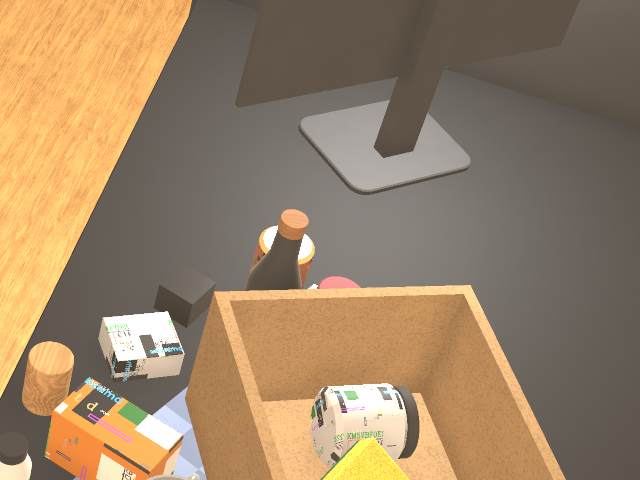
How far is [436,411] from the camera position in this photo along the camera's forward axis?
1.608 meters

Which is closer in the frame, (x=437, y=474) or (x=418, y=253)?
(x=437, y=474)

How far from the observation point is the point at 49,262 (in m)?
2.939

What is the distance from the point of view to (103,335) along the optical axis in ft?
5.144

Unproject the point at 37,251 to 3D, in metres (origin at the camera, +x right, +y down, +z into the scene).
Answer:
(-0.602, 0.025, 2.954)

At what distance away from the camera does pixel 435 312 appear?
1549 mm

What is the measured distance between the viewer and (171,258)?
1.719 m

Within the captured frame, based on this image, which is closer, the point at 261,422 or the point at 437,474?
the point at 261,422

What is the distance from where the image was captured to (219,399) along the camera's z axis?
56.36 inches

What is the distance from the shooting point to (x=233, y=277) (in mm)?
1721

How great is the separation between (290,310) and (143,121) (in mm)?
535

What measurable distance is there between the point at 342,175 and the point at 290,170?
0.072 m

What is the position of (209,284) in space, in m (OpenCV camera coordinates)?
(-0.131, 0.053, 1.643)

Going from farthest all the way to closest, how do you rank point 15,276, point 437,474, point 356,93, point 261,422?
point 15,276, point 356,93, point 437,474, point 261,422

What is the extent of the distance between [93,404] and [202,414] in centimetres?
12.9

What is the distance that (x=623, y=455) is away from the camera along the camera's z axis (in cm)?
165.9

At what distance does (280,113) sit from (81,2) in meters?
1.840
